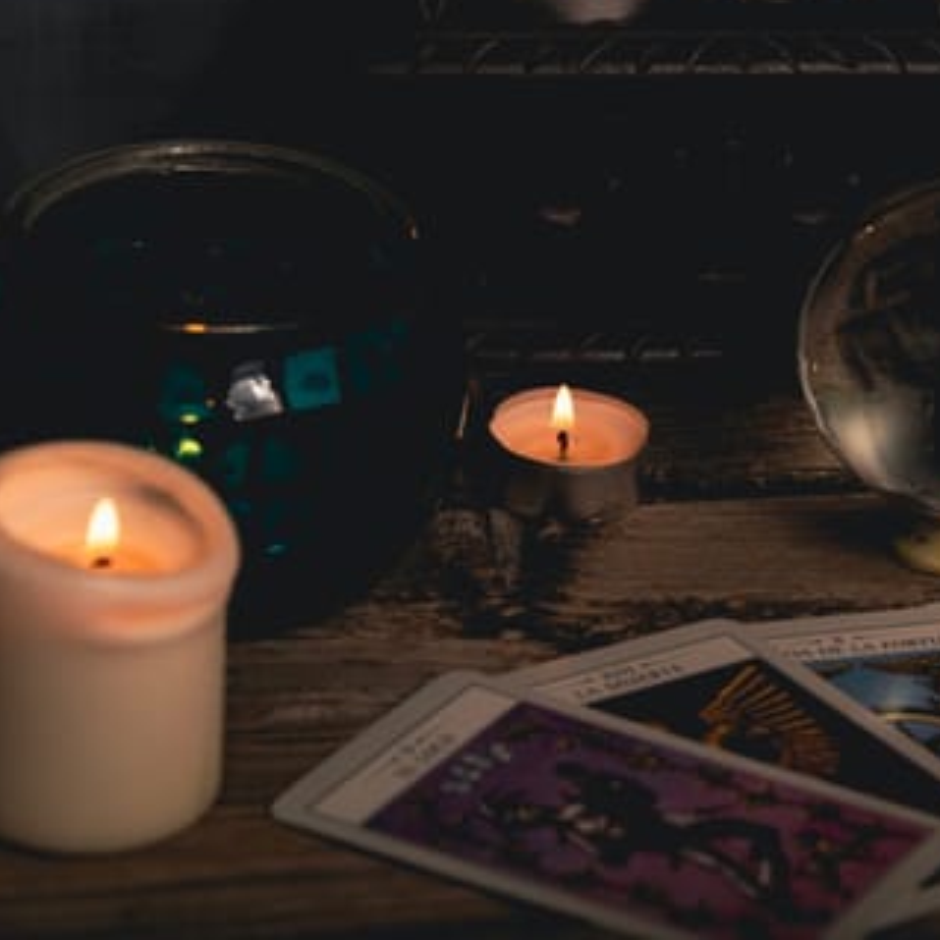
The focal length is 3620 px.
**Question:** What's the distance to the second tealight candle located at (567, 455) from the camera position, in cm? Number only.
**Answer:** 87.2

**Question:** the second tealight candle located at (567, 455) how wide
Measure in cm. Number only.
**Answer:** 3.6

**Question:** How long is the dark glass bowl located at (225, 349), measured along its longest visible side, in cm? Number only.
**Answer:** 10.9

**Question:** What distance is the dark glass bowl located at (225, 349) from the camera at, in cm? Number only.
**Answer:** 74.7

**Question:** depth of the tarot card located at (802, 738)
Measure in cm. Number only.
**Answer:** 76.5

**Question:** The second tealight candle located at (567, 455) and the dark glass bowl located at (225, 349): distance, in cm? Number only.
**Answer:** 14.3

